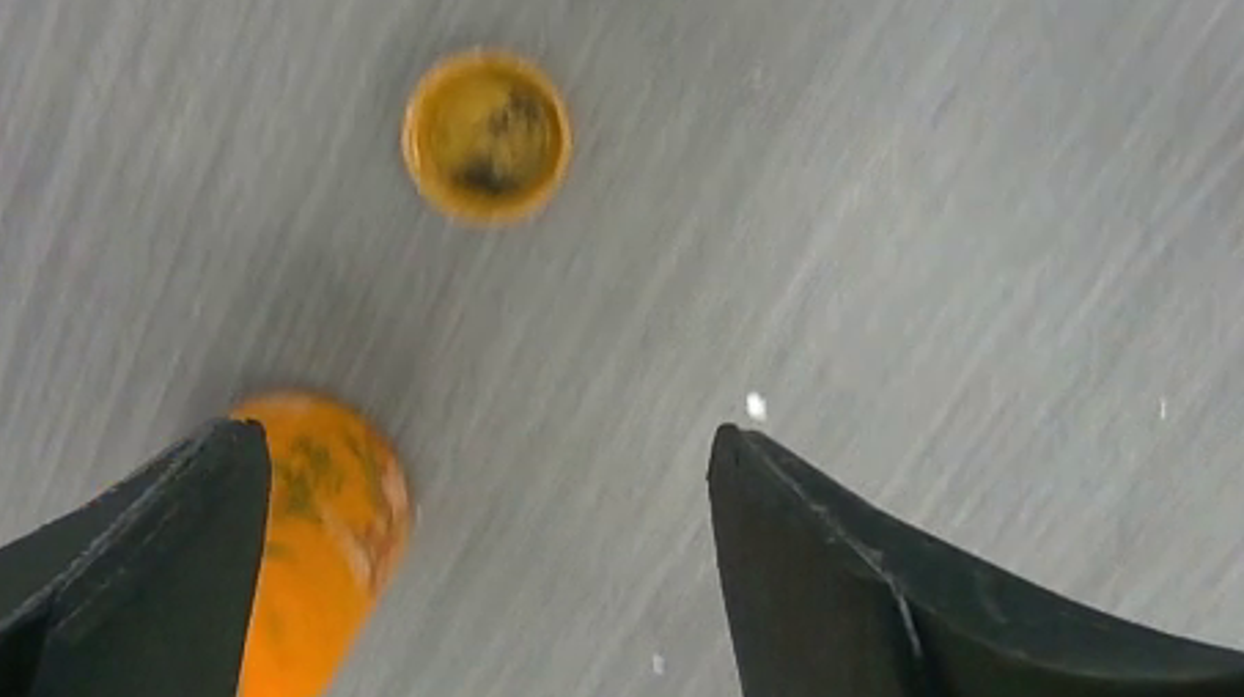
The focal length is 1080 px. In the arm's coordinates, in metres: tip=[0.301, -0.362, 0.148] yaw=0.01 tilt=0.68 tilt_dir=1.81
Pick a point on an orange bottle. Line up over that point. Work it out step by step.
Orange bottle: pixel (339, 495)
Where the gripper would land: (583, 276)
Error right in the image ~ -0.052 m
Error up in the image ~ -0.045 m
Image right, in the arm's axes = (cos(yaw), sin(yaw)) = (cos(0.01), sin(0.01)) = (1.000, 0.010)
Image up, in the arm's axes = (-sin(yaw), cos(yaw)) = (-0.010, 1.000)
Move = error right * image right + error up * image up = -0.052 * (1.000, 0.010) + (-0.045) * (-0.010, 1.000) = (-0.052, -0.046) m
Target = tip + move = (0.301, -0.362) + (-0.052, -0.046) = (0.249, -0.408) m
Distance to move = sqrt((-0.052)**2 + (-0.046)**2) = 0.069 m
Lined up already (within 0.02 m)? 0.069 >= 0.02, so no
